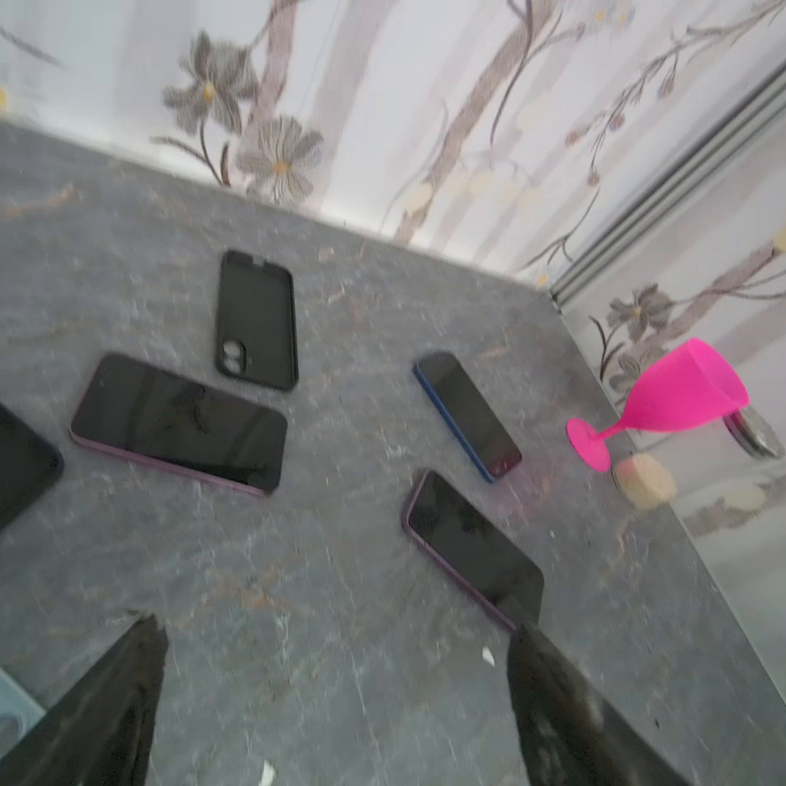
(1) Looking at this picture, how long is the phone at (x=148, y=416)?
Solution: 5.7 inches
(2) What gripper opening do I need for the phone at (x=148, y=416)?
Solution: 2.7 inches
(3) Which is farther away in this picture, the phone at (x=148, y=416) or the pink goblet?
Solution: The pink goblet
